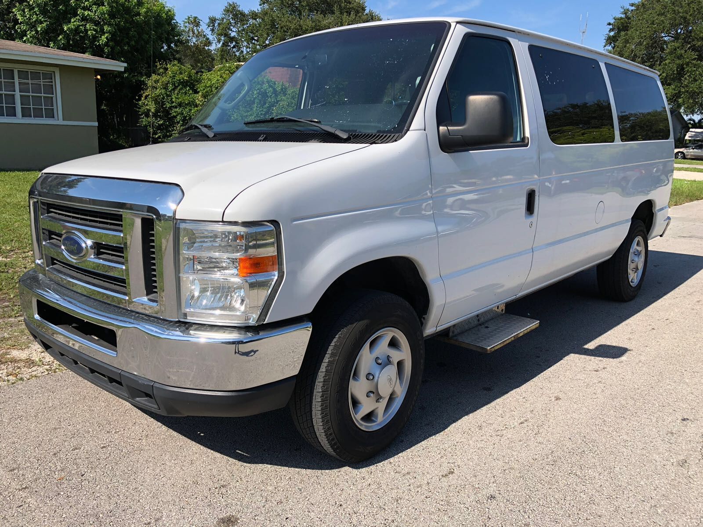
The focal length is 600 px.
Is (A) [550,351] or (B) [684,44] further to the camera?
(B) [684,44]

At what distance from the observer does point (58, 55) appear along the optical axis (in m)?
16.0

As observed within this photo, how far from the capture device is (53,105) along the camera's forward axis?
16.8 metres

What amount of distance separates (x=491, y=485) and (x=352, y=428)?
0.71 metres

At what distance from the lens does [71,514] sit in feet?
8.56

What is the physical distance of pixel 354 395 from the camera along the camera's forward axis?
2.95m

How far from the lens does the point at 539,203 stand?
3.98 metres

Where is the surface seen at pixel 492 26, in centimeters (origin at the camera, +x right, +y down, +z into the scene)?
(88, -147, 376)

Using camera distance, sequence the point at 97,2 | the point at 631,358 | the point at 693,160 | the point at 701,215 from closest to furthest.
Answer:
the point at 631,358, the point at 701,215, the point at 97,2, the point at 693,160

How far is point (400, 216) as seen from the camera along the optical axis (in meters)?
3.00

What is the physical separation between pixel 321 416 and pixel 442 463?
0.73 meters

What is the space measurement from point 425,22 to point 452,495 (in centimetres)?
259

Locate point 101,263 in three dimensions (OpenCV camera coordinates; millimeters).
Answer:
(-1137, 1, 2748)

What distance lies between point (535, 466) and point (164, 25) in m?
25.0

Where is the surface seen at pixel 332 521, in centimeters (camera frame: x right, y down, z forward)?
(-8, 111, 261)

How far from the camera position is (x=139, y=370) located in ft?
8.45

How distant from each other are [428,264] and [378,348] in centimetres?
52

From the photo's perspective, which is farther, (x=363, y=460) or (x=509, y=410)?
(x=509, y=410)

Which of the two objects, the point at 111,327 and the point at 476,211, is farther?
the point at 476,211

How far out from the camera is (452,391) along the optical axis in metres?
3.90

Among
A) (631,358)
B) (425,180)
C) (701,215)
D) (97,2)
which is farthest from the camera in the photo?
(97,2)

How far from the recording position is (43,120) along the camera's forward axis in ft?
54.0

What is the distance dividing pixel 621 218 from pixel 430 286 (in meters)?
2.92
